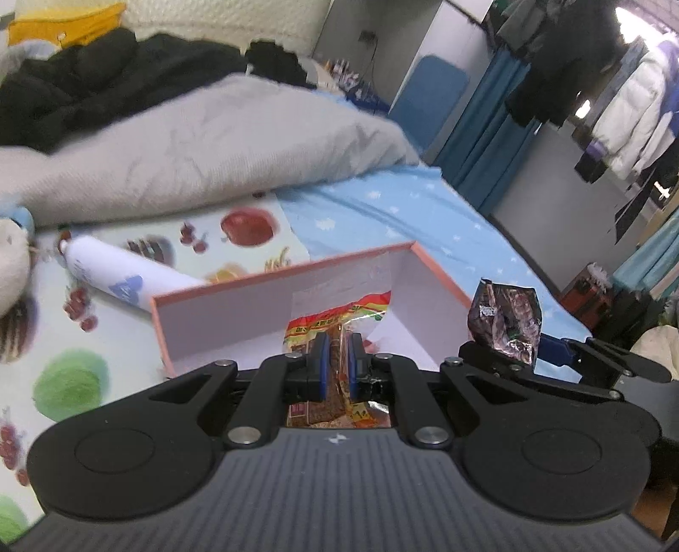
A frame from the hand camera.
[request] Could you check which is nearer to the camera, the spot at (x=129, y=160) or the open pink box near (x=221, y=319)?
[reply] the open pink box near (x=221, y=319)
[request] What is the distance between the camera and the white tube?
[reply] 30.3 cm
[request] Looking from the camera, how much further away is the spot at (x=572, y=305) than the spot at (x=146, y=319)?
[reply] 106.8 cm
[request] Find the grey duvet and give the pixel.
[reply] (x=203, y=153)
